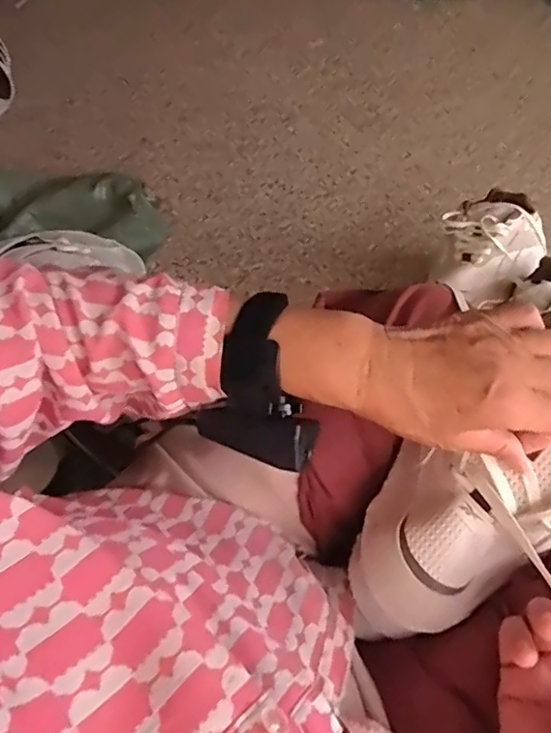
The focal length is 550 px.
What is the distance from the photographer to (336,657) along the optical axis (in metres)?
0.353

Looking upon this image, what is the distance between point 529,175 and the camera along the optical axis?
1.027 m

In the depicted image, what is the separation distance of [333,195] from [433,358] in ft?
2.721

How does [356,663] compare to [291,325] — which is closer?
[291,325]

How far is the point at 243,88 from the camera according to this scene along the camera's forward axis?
120.6cm

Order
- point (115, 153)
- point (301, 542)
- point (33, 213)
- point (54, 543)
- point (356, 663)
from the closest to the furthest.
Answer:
point (54, 543) → point (356, 663) → point (301, 542) → point (33, 213) → point (115, 153)

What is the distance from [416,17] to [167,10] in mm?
655

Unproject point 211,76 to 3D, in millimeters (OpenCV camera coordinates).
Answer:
(-151, -685, 1230)

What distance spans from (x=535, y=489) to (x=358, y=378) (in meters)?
0.143

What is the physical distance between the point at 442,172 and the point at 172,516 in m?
0.913

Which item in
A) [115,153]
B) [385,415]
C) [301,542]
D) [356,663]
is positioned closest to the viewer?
[385,415]

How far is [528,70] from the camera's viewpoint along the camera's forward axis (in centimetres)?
117.8

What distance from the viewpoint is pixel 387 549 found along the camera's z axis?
370 mm

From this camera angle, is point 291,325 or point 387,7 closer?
point 291,325

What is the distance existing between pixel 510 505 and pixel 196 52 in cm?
130.5

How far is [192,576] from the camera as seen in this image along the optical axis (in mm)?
320

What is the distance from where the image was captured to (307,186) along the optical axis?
1.074 metres

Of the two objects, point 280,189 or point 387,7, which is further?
point 387,7

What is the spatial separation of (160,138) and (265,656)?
3.555ft

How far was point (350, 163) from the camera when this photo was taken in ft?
3.556

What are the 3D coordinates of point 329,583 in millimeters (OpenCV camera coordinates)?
(40, 147, 405)

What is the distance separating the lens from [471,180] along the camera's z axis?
103.6 cm

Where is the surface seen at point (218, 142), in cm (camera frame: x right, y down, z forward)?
(-12.2, -48.4, 114.0)
